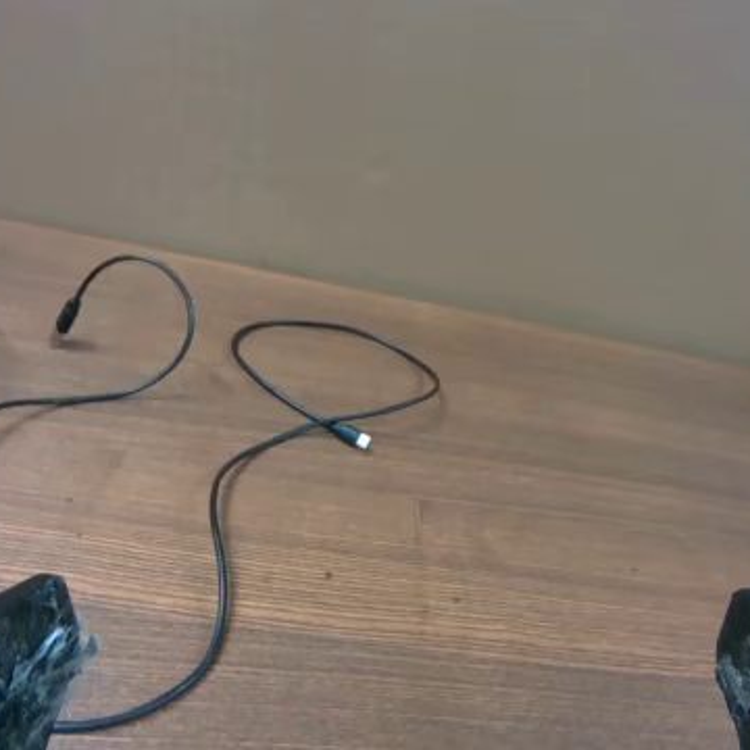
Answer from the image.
The left/right displacement of the small plug at (357, 438) relative to the tool tip is 3.1 centimeters to the left.
For the fingertips to be even with the small plug at (357, 438), the arm must advance 29.1 centimeters.
